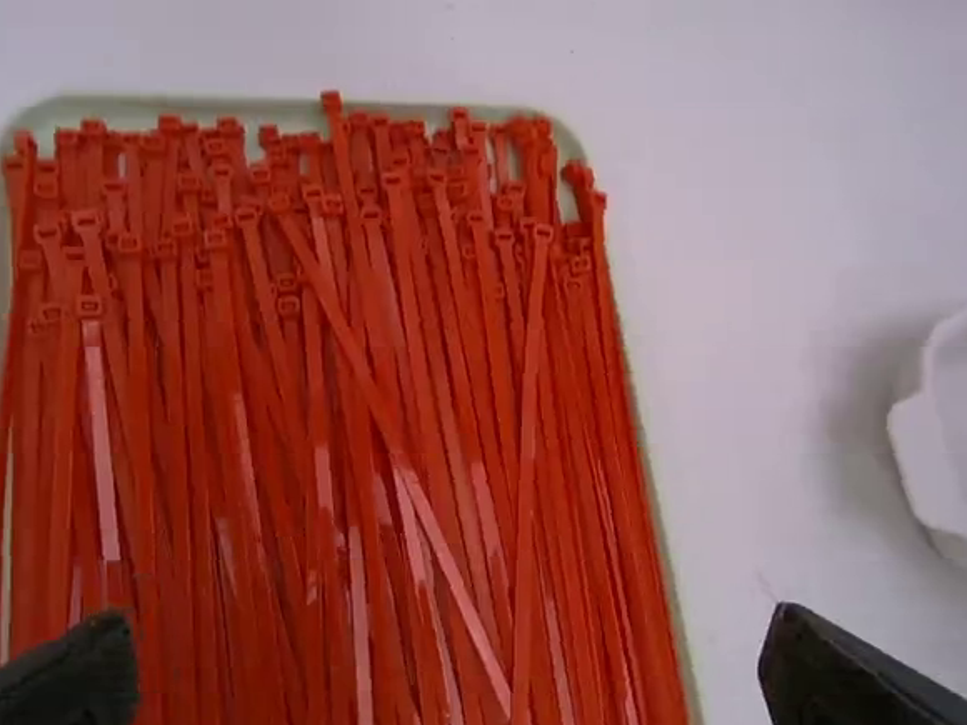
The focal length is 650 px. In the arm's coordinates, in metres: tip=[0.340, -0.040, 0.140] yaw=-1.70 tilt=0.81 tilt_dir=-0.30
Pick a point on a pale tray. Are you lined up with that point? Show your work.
Pale tray: at (25, 122)
Spot straight below the gripper: (374, 636)
Error right in the image ≈ -0.155 m
Error up in the image ≈ 0.206 m
Image right, in the arm's axes = (cos(yaw), sin(yaw)) = (cos(-1.70), sin(-1.70)) = (-0.129, -0.992)
Image up, in the arm's axes = (-sin(yaw), cos(yaw)) = (0.992, -0.129)
Move = error right × image right + error up × image up = -0.155 × (-0.129, -0.992) + 0.206 × (0.992, -0.129) = (0.224, 0.127) m
Target = tip + move = (0.340, -0.040) + (0.224, 0.127) = (0.564, 0.087) m
Distance to move = √(0.224² + 0.127²) = 0.257 m
Lined up (within 0.02 m)? 0.257 ≥ 0.02, so no
